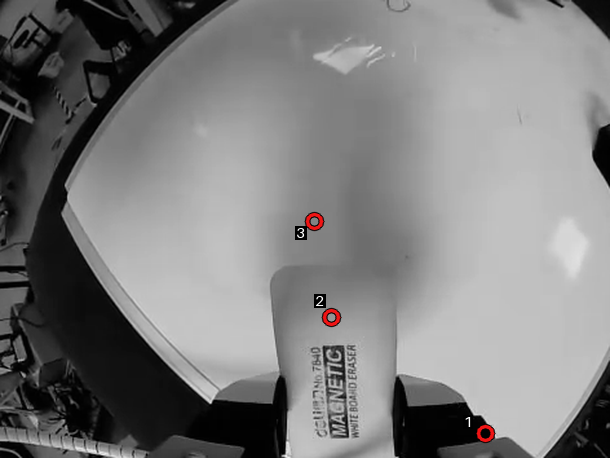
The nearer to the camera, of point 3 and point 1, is point 1.
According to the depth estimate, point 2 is 0.09 metres from the camera.
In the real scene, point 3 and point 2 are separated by 0.09 metres, point to point.
